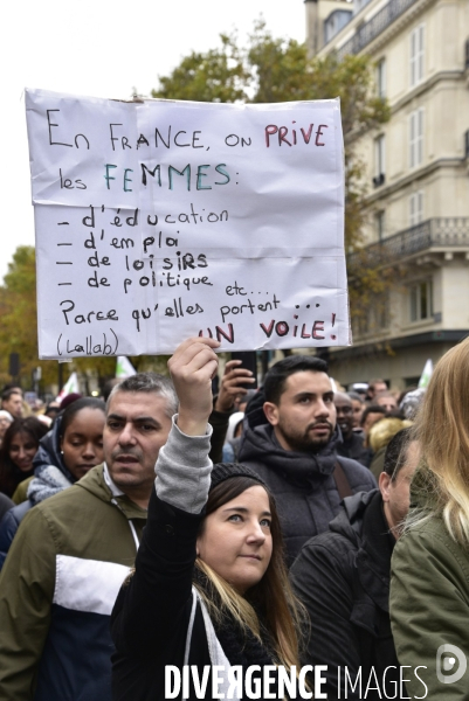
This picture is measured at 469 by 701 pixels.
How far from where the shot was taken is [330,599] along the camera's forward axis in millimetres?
3289

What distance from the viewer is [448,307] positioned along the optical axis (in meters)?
32.9

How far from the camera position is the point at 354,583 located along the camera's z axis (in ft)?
10.8

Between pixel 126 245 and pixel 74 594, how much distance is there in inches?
47.4

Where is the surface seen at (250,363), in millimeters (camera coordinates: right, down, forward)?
(60, 49, 3715)

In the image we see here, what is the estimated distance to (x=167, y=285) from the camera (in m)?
3.25

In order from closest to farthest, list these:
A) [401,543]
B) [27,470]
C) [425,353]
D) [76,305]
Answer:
[401,543] → [76,305] → [27,470] → [425,353]

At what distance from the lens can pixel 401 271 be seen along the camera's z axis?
33.4 m

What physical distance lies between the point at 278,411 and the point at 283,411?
1.6 inches

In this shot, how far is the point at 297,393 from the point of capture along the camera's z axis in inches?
195

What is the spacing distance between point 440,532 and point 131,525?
1656 mm

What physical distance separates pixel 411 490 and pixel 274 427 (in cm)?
263

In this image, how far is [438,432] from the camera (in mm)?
2354

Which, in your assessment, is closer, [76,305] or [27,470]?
[76,305]

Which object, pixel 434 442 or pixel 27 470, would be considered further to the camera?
pixel 27 470

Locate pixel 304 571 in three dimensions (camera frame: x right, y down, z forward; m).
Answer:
(0.24, 0.75, 3.41)

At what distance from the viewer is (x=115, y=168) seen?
130 inches

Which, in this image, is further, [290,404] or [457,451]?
[290,404]

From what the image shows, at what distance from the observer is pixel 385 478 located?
3.49 m

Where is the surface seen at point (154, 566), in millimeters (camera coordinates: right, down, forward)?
(-184, 498, 2338)

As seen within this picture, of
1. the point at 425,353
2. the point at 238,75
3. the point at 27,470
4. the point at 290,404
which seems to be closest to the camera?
the point at 290,404

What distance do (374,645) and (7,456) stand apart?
4.16m

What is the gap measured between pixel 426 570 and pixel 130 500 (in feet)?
5.54
